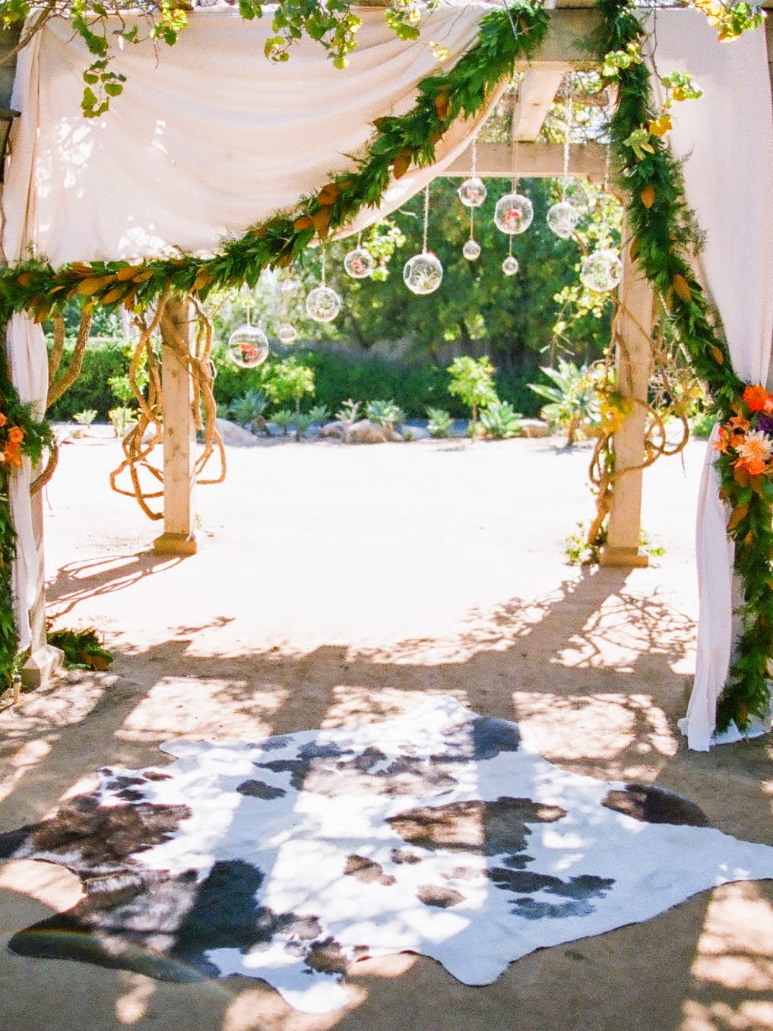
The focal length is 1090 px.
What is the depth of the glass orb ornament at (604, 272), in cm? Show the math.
Endpoints: (602, 248), (602, 291)
True size ≈ 22.9 cm
Size in the image = 291 - 248 = 43 px
Depth = focal length * true size / size in the image = 1090 * 22.9 / 43 = 580.5 cm
